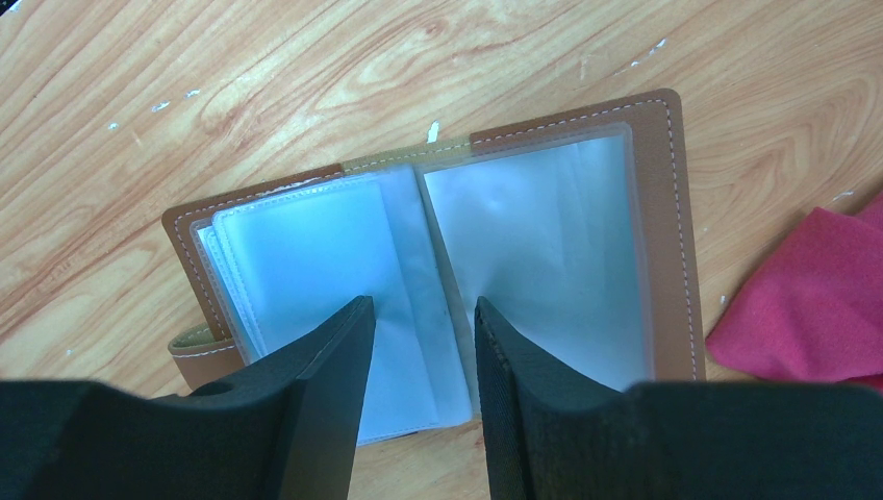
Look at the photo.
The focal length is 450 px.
(1) With the gripper not moving, is it right or left that the red cloth seen at (799, 330) must go in the image to align with it?
Solution: Left
(2) If we drive the gripper forward 4 cm, do the fingertips go past the point where they'd be even with the card holder seen at (525, 214)?
Solution: Yes
(3) With the card holder seen at (525, 214) as reference, answer right or left: where is the red cloth seen at (799, 330) in the image?
Solution: Right
